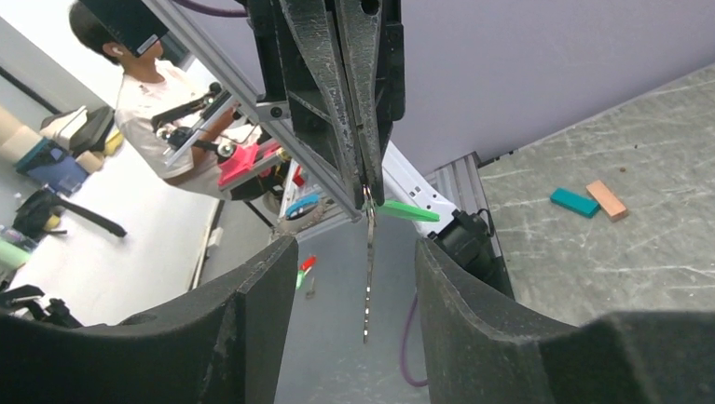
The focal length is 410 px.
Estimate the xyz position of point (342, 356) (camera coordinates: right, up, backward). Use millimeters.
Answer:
(-26, -275, -728)

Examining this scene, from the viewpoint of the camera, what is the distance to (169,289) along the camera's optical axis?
2660 mm

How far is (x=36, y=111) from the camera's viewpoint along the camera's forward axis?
2741mm

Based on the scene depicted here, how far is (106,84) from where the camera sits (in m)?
2.914

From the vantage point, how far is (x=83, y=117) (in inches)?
108.14

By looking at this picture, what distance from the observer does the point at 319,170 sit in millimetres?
870

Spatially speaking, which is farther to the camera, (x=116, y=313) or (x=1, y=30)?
(x=1, y=30)

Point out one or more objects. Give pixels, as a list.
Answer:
- thin metal keyring [368, 270]
- tiny bright-green key [405, 210]

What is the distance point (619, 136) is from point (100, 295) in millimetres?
2536

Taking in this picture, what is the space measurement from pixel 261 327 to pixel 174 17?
68.9 cm

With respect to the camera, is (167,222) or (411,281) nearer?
(411,281)

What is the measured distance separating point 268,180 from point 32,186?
72.60 inches

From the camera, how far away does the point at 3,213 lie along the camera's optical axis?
224.6 centimetres

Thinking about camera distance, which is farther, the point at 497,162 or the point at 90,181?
the point at 90,181

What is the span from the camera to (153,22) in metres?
0.810

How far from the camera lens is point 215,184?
5.114 ft

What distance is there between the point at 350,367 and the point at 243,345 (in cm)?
66.6

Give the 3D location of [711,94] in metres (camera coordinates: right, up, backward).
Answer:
(0.583, 0.177, -0.636)
